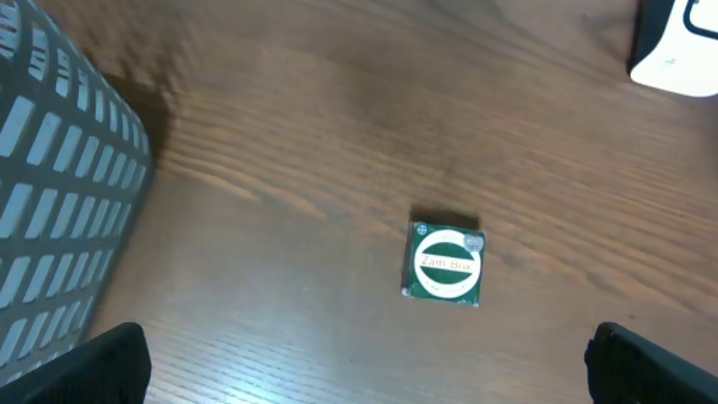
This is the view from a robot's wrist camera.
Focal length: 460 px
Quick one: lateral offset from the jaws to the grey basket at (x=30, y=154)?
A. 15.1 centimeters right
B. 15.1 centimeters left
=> B
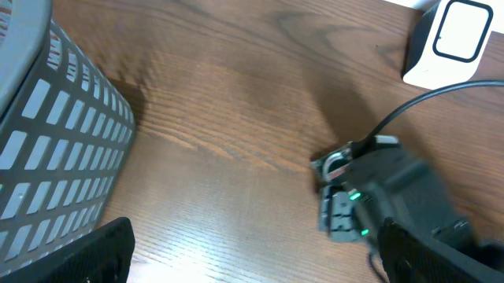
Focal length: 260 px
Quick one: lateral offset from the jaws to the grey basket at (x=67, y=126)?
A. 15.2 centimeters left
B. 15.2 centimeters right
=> A
